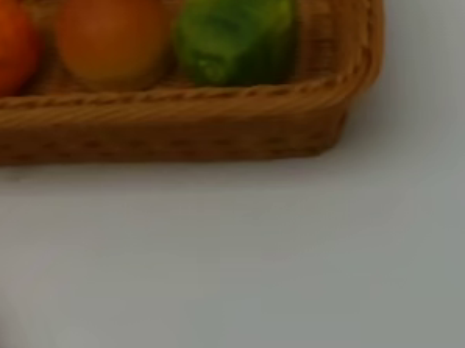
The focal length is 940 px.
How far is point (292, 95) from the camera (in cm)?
45.3
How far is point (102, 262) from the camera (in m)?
0.484
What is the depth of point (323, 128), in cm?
48.9
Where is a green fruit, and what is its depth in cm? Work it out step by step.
Location: (237, 24)
Edge pixels: (173, 28), (297, 28)
Size in the image = 297 - 173 = 124 px
Actual size ≈ 6.6 cm
Depth = focal length * actual size / size in the image = 940 * 6.6 / 124 = 50.0 cm
